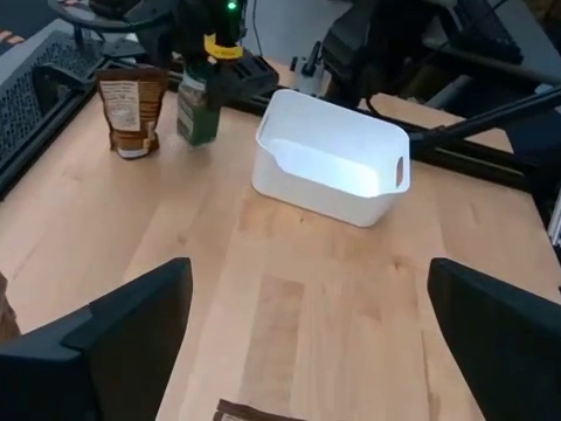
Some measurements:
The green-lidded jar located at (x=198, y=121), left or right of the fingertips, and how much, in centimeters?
Left by 10.8 centimeters

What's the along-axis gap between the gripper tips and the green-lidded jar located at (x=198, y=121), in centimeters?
38.6 centimeters

